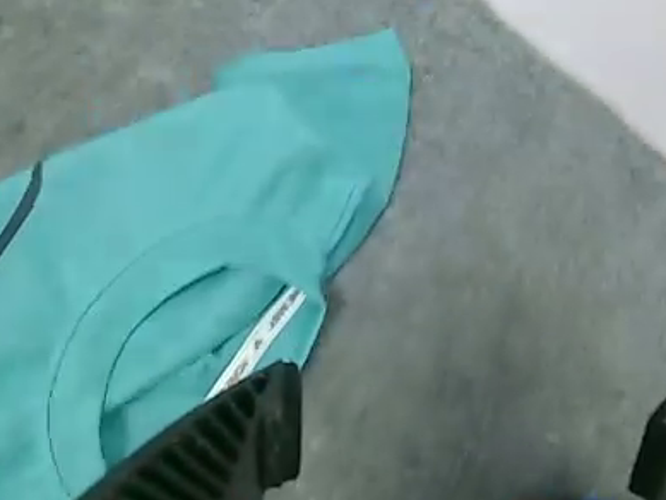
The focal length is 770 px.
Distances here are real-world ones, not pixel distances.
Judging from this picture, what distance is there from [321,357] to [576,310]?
0.492 ft

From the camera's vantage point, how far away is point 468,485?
1.212 ft

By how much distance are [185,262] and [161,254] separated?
0.01 meters

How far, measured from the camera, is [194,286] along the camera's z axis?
350 millimetres

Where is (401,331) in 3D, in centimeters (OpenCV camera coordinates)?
(3.4, 4.0, 38.0)

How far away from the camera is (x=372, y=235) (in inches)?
15.28

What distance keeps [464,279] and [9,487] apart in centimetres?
22.9

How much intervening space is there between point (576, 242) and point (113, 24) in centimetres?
26.7

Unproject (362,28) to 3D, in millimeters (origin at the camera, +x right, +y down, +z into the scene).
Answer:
(16, -119, 417)

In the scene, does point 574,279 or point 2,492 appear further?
point 574,279

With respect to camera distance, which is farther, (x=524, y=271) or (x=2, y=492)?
(x=524, y=271)

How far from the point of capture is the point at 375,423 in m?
0.36

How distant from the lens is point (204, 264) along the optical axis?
1.161ft

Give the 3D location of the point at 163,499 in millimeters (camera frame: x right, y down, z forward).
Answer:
(-21, 31, 98)

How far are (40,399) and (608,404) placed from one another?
0.922 ft

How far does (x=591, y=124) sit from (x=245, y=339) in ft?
0.81

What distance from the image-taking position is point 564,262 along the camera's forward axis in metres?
0.42

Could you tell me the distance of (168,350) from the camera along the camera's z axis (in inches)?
13.31

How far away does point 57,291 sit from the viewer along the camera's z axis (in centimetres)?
32.9

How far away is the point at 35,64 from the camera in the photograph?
0.35 meters

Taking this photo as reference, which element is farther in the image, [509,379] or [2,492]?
[509,379]
